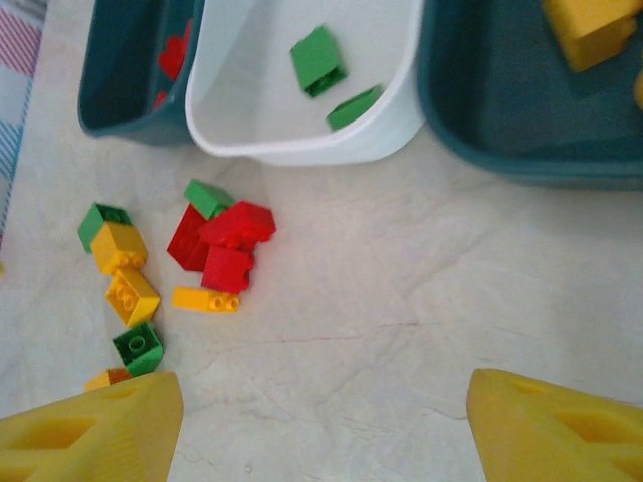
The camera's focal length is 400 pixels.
[INFO] the spot at [53, 113] depth: 54.2 centimetres.
[INFO] Euclidean the spot at [423, 23]–the spot at [65, 131]: 50.6 centimetres.
[INFO] the spot at [440, 193] z distance from camera: 23.0 centimetres.
